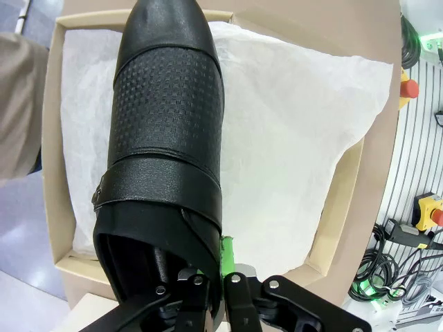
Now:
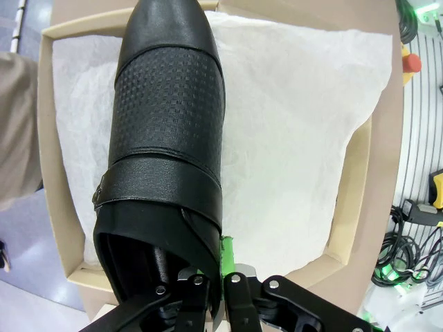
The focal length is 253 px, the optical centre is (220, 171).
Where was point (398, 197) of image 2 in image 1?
[382, 216]
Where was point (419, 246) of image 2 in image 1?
[398, 265]
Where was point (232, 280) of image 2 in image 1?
on the gripper
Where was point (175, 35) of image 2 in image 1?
moved
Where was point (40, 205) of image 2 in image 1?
[27, 187]
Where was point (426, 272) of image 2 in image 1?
[402, 291]
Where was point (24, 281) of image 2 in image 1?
[4, 262]
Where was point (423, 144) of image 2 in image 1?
[411, 167]
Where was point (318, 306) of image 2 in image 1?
on the gripper
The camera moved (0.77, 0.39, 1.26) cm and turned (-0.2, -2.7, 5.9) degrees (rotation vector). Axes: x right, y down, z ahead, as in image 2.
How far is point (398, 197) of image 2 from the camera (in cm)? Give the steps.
In image 1: (382, 216)
Lens distortion: too large to triangulate
Depth ≈ 46.6 cm
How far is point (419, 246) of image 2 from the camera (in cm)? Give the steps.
In image 1: (398, 265)
Lens distortion: too large to triangulate
Depth ≈ 45.7 cm
